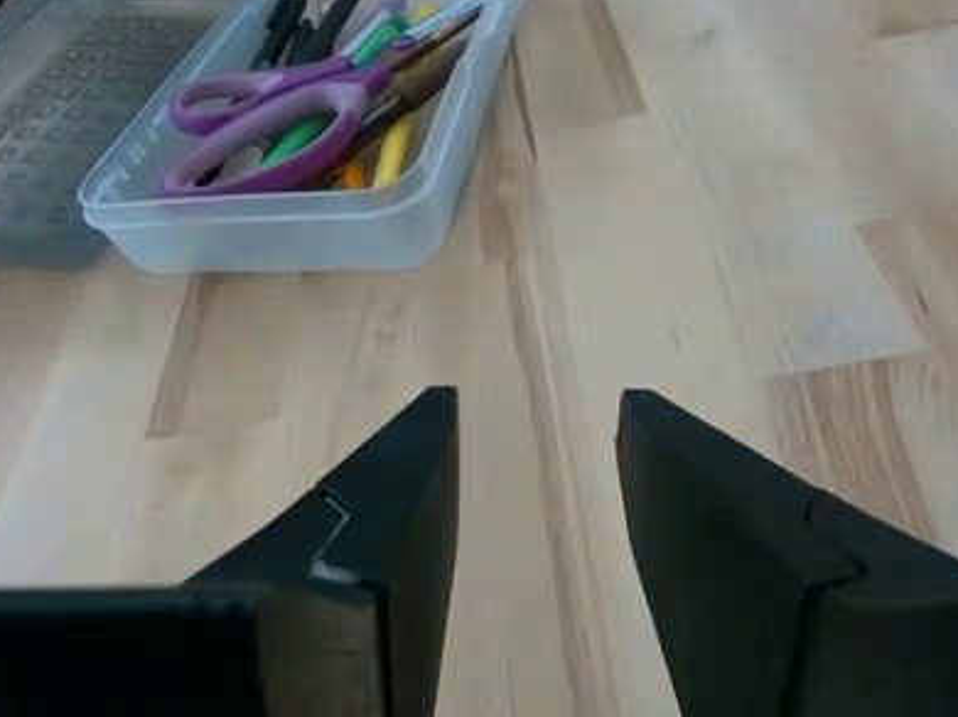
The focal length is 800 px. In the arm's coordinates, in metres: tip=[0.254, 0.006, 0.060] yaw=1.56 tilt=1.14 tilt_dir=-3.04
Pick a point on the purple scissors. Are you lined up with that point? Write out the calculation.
Purple scissors: at (325, 89)
Spot straight below the gripper: (613, 663)
Error right in the picture ~ -0.079 m
Error up in the picture ~ 0.202 m
Picture right, in the arm's axes = (cos(yaw), sin(yaw)) = (cos(1.56), sin(1.56)) = (0.011, 1.000)
Picture up, in the arm's axes = (-sin(yaw), cos(yaw)) = (-1.000, 0.011)
Move = error right * picture right + error up * picture up = -0.079 * (0.011, 1.000) + 0.202 * (-1.000, 0.011) = (-0.203, -0.077) m
Target = tip + move = (0.254, 0.006) + (-0.203, -0.077) = (0.051, -0.071) m
Distance to move = sqrt((-0.203)**2 + (-0.077)**2) = 0.217 m
Lined up (within 0.02 m)? 0.217 >= 0.02, so no
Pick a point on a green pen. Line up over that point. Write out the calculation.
Green pen: at (396, 25)
Spot straight below the gripper: (613, 663)
Error right in the picture ~ -0.059 m
Error up in the picture ~ 0.267 m
Picture right, in the arm's axes = (cos(yaw), sin(yaw)) = (cos(1.56), sin(1.56)) = (0.011, 1.000)
Picture up, in the arm's axes = (-sin(yaw), cos(yaw)) = (-1.000, 0.011)
Move = error right * picture right + error up * picture up = -0.059 * (0.011, 1.000) + 0.267 * (-1.000, 0.011) = (-0.268, -0.056) m
Target = tip + move = (0.254, 0.006) + (-0.268, -0.056) = (-0.014, -0.050) m
Distance to move = sqrt((-0.268)**2 + (-0.056)**2) = 0.274 m
Already lined up (within 0.02 m)? 0.274 >= 0.02, so no
